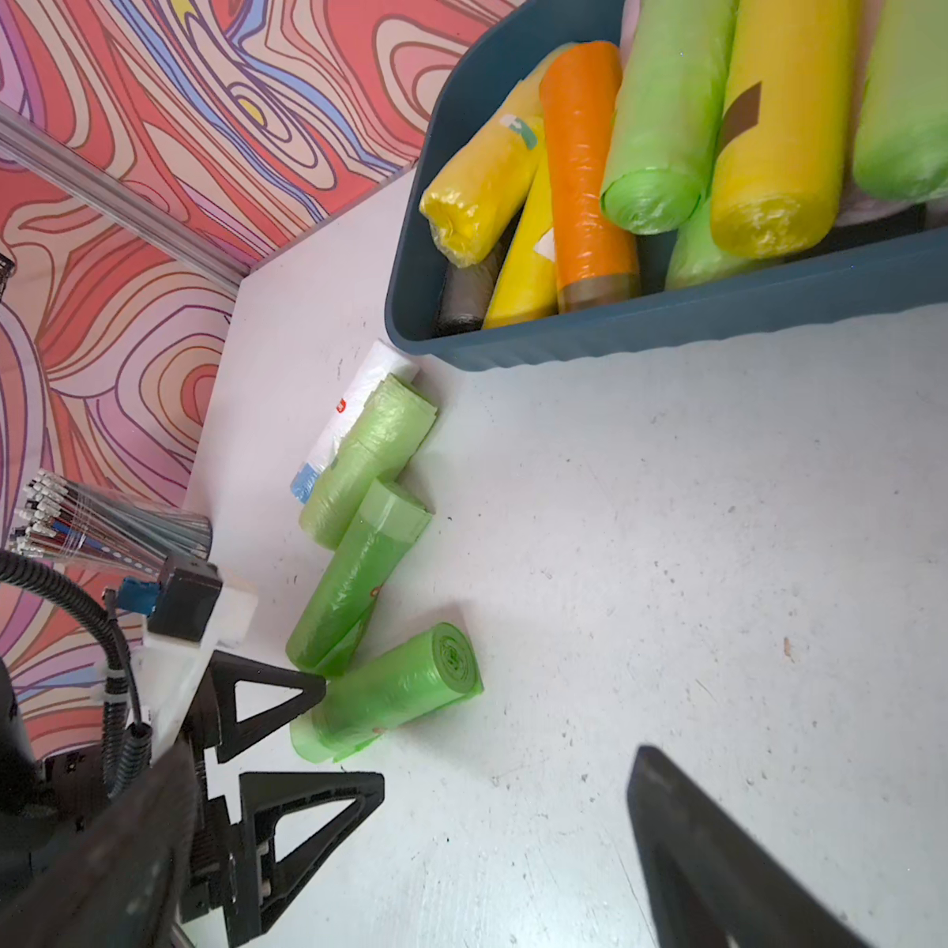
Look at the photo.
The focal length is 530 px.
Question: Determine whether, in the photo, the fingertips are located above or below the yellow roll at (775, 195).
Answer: below

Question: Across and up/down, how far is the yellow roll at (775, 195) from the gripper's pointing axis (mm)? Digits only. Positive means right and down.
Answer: (+142, -86)

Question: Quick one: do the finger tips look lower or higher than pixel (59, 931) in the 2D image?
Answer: higher

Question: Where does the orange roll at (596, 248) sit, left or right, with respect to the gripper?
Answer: right

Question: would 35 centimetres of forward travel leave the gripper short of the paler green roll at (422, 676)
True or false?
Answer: false

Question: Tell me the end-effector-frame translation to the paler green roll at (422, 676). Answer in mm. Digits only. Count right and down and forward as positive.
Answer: (+6, +159, +175)

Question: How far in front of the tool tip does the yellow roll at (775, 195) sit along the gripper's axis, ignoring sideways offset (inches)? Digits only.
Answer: 6.7

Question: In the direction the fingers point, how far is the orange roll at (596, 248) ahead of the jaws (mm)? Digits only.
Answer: 257

